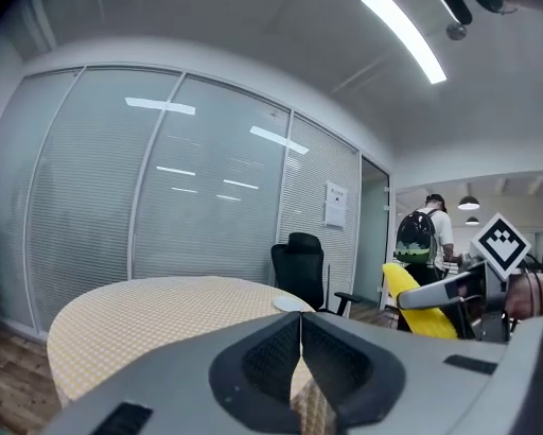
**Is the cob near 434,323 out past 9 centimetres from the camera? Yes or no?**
Yes

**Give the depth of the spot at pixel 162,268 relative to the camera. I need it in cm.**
98.7 centimetres

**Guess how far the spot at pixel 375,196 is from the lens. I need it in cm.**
234.5 centimetres

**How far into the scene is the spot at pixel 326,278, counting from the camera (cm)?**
151.2 centimetres

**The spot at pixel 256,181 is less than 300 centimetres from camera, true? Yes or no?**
Yes

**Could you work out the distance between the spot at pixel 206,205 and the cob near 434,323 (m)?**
1.258 metres

